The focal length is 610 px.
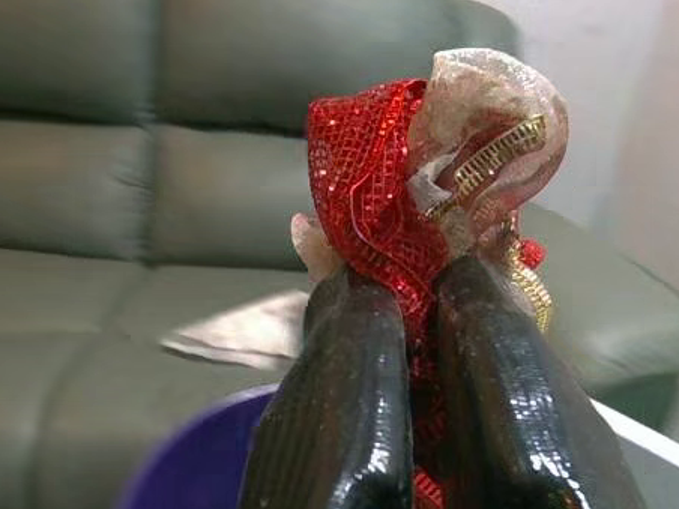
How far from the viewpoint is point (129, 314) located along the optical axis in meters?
0.90

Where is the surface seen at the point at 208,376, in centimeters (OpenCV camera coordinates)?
(-16.9, 15.5, 78.7)

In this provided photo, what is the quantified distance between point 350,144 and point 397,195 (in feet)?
0.03

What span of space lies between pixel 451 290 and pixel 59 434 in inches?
28.39

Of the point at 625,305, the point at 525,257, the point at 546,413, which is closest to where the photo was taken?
the point at 546,413

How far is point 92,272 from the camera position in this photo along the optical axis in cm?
98.6

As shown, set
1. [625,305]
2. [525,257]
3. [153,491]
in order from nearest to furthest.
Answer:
[525,257] < [153,491] < [625,305]

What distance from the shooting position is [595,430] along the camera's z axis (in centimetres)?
6.0

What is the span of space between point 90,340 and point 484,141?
850 millimetres

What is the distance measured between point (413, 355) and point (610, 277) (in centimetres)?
85.8

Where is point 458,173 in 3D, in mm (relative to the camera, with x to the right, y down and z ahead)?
(17, -12, 87)

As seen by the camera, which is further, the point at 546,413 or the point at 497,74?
the point at 497,74

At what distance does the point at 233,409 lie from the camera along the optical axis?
0.48m

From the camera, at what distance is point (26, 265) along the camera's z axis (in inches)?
38.62

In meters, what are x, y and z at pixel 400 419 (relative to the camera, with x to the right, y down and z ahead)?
(0.006, 0.016, 0.061)

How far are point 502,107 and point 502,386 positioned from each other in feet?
0.14

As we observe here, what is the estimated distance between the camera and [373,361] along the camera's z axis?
0.07 m

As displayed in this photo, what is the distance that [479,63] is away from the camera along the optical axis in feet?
0.30

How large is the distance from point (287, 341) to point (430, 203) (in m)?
0.79

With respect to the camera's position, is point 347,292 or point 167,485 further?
point 167,485

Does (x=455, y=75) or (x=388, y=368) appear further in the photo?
(x=455, y=75)

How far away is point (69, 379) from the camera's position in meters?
0.77

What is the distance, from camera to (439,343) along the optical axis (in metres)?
0.08
